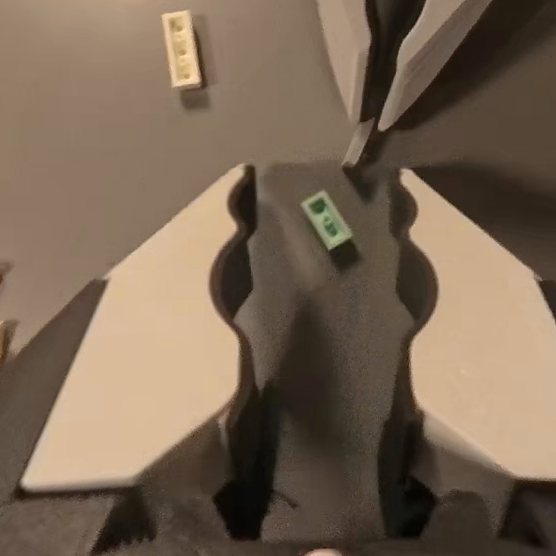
how far away is the surface at (x=534, y=208) from the camera in this shot
Answer in a sentence. -> The camera is 0.151 m from the surface at (x=534, y=208).
how far away is the thin grey plate near (x=361, y=144) from the camera in this shot
Answer in a sentence. -> The camera is 0.153 m from the thin grey plate near (x=361, y=144).
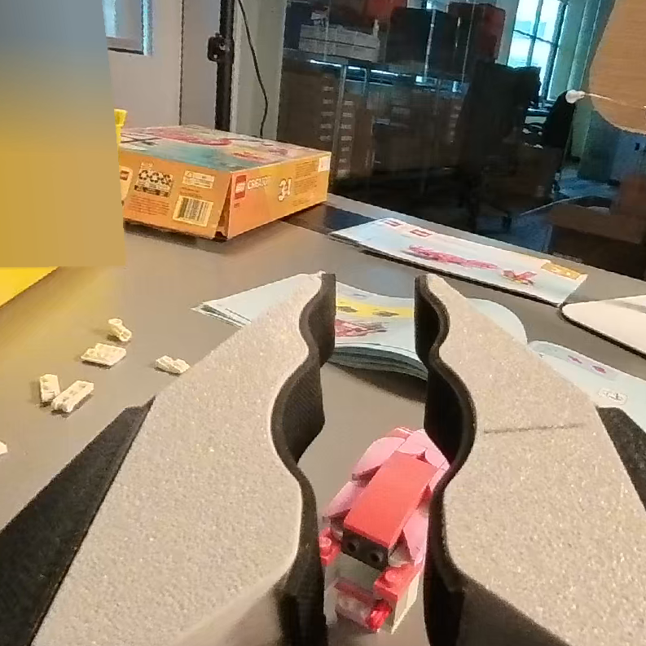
how far away is the open instruction booklet near (x=374, y=336) from the camera in this shot
Answer in a sentence. -> The camera is 0.400 m from the open instruction booklet near (x=374, y=336).
how far away is the surface at (x=51, y=599) from the camera in this shot
Answer in a sentence. -> The camera is 0.071 m from the surface at (x=51, y=599).
